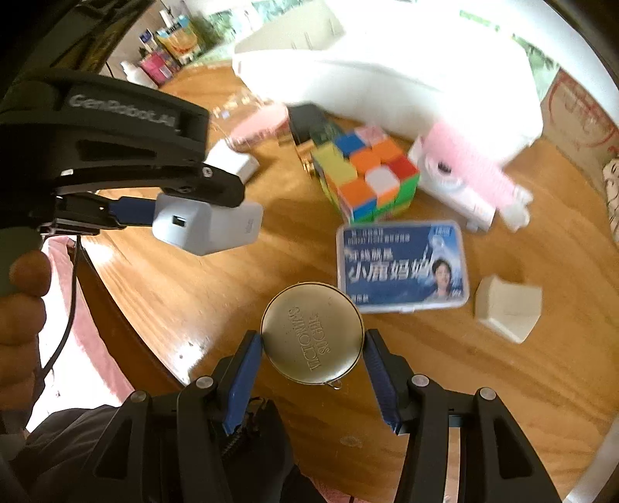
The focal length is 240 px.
Identify the one closer to the camera: the spot at (x=361, y=185) or the spot at (x=289, y=164). Reply in plain English.

That would be the spot at (x=361, y=185).

Identify the one closer to the camera: the spot at (x=474, y=375) or the spot at (x=496, y=411). Reply in plain English.

That would be the spot at (x=496, y=411).

Identify the one closer to the camera: the spot at (x=281, y=298) or the spot at (x=381, y=370). Reply in plain English.

That would be the spot at (x=381, y=370).

Estimate the distance between the camera and the spot at (x=144, y=288). Reply in plain English.

Approximately 23.8 centimeters.

